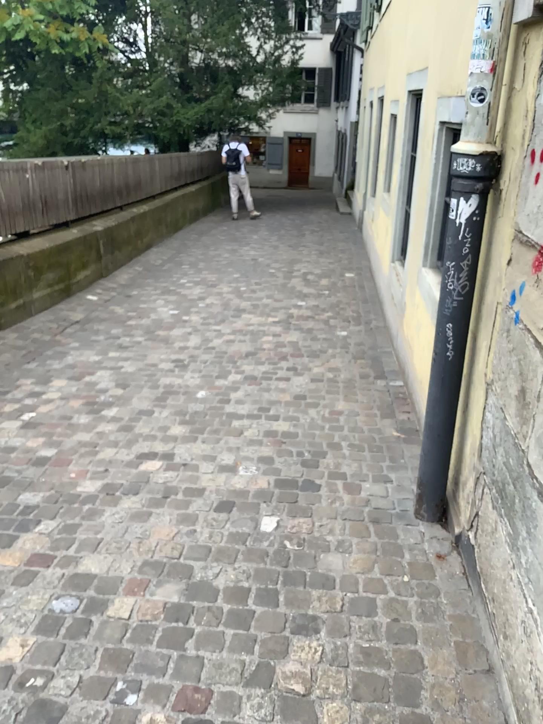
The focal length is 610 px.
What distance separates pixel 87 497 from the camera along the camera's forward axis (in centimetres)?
252

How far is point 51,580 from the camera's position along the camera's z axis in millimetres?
2041

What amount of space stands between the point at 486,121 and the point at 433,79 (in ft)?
6.81

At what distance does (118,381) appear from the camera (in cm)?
380

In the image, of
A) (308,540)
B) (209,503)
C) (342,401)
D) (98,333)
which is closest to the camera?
(308,540)

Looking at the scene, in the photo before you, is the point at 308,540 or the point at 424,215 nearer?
the point at 308,540

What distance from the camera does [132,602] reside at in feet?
6.35

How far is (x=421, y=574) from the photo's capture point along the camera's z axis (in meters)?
2.08

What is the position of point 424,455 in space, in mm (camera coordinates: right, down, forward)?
(632, 416, 2494)

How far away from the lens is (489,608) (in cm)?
169

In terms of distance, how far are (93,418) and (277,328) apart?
2.03 metres

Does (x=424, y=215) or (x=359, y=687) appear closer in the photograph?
(x=359, y=687)

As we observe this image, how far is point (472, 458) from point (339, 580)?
24.8 inches

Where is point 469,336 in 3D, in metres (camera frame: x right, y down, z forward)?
(0.66, -0.06, 2.02)

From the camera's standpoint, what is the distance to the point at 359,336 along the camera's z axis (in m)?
4.70

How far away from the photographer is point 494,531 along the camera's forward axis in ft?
5.66

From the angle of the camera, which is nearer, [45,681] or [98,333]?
[45,681]

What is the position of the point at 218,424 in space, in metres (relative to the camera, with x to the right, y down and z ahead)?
(-0.28, 0.37, 3.21)

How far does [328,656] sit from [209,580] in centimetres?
49

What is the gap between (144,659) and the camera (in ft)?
5.66

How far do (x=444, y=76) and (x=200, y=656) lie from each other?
3.21m

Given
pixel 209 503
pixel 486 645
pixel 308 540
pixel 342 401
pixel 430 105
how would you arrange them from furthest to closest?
pixel 430 105, pixel 342 401, pixel 209 503, pixel 308 540, pixel 486 645

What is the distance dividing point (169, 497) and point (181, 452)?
403 millimetres
